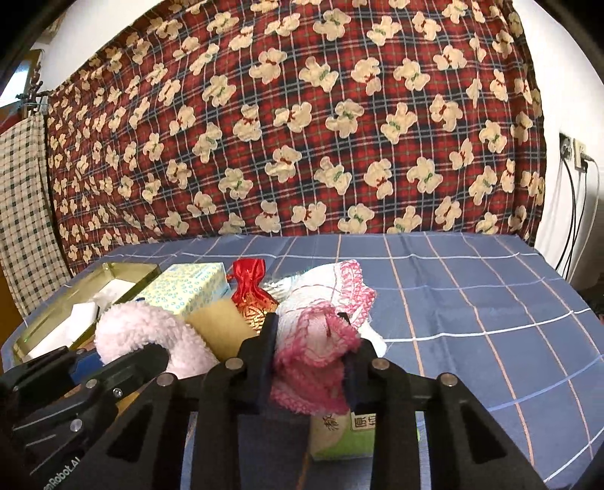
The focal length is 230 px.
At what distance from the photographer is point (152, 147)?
0.406 metres

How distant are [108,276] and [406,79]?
0.690 meters

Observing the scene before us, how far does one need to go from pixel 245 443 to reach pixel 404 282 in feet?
0.869

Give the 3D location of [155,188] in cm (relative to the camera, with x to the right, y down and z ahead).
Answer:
(-36.5, -17.5, 46.5)

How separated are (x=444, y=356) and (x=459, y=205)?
1.170 feet

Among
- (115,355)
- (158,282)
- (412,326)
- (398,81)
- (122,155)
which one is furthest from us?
(122,155)

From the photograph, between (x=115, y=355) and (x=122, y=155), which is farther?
(x=122, y=155)

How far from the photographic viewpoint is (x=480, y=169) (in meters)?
0.349

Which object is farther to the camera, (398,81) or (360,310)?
(398,81)

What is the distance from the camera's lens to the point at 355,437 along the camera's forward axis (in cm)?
10.6

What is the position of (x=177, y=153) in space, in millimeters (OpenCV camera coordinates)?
(-277, -232, 413)

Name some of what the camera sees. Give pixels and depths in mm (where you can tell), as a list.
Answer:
- green tissue pack (351,434): 108 mm
- red satin pouch (249,294): 213 mm
- tan sponge (219,328)

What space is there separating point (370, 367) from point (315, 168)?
1.319ft

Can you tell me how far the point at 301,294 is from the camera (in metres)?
0.131

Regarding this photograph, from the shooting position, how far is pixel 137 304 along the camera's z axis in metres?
0.094

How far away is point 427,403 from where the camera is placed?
61mm

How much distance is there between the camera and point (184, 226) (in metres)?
0.514

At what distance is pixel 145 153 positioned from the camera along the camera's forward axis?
41.6 cm
